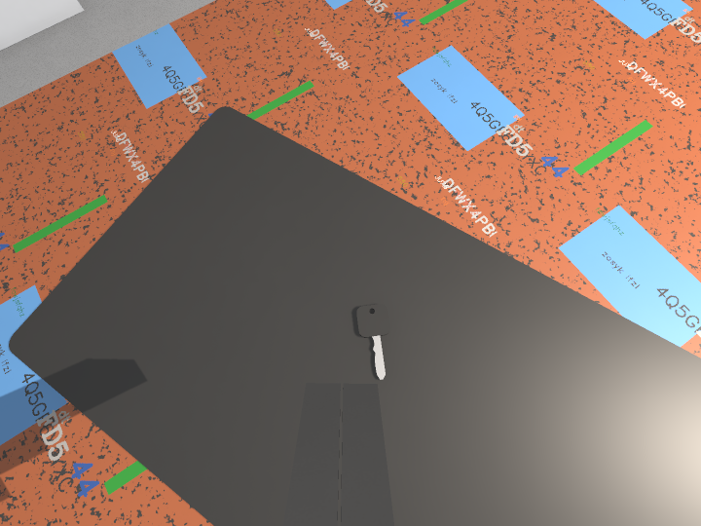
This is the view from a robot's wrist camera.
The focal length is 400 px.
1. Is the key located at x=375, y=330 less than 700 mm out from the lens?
yes
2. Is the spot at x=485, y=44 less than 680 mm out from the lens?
yes
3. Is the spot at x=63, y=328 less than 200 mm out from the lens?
no
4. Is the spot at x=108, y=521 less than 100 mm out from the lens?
no
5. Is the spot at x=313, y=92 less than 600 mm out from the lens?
yes
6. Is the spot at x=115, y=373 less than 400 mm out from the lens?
yes
